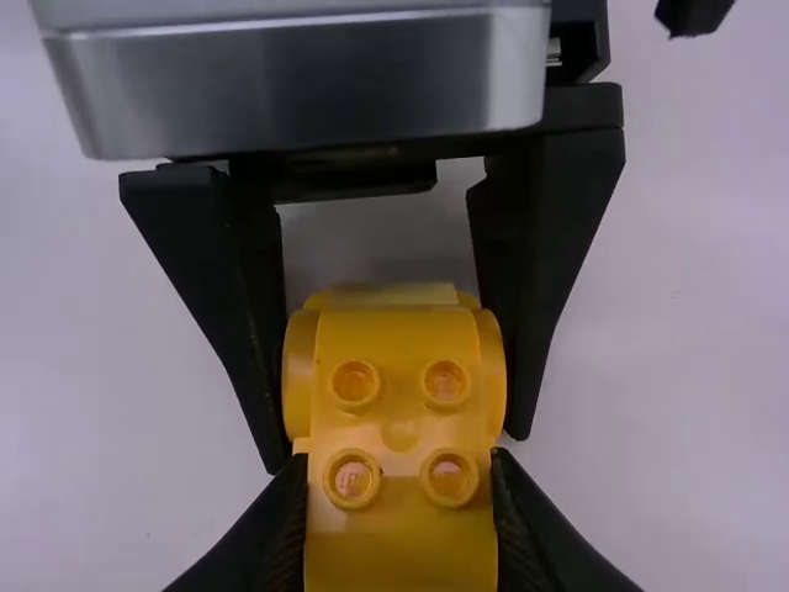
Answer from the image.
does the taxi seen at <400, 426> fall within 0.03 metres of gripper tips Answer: Yes
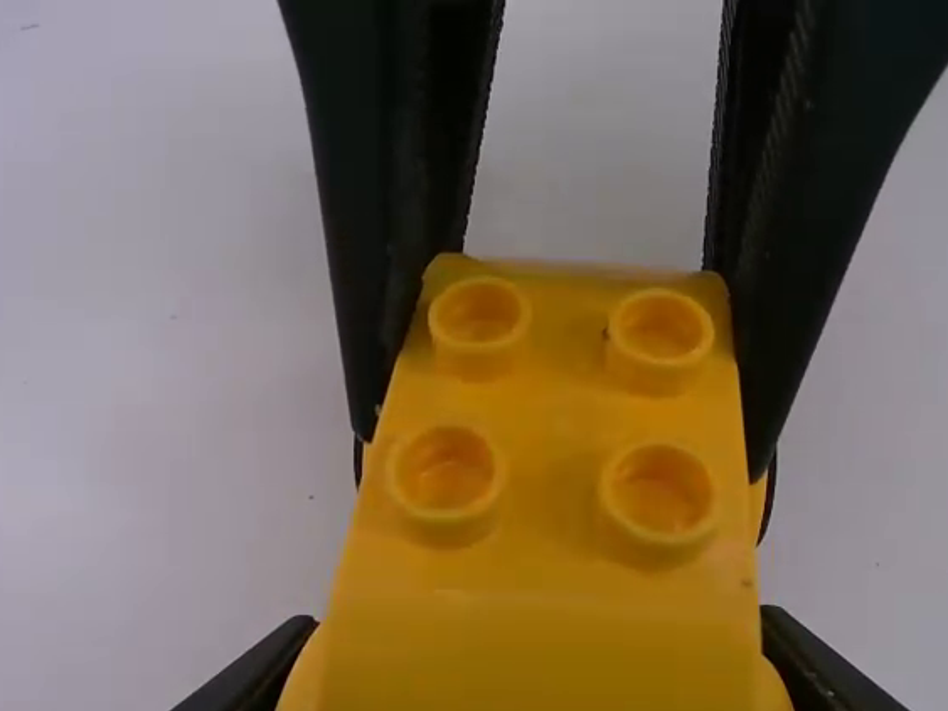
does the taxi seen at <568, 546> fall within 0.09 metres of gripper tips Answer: Yes
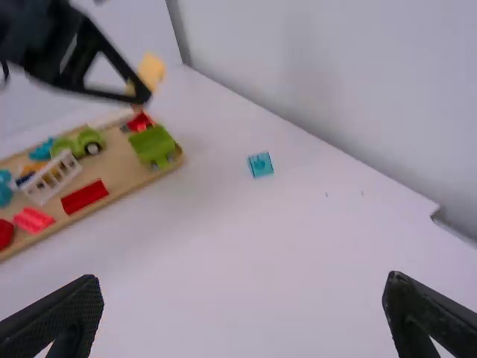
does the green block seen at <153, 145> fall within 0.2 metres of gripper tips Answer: No
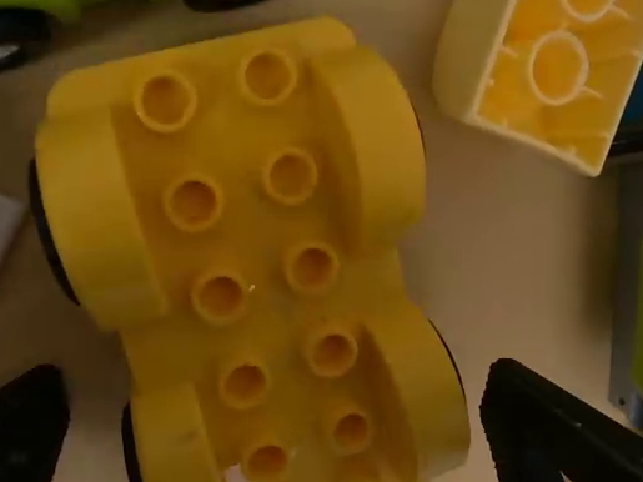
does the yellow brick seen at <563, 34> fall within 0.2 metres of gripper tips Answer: Yes
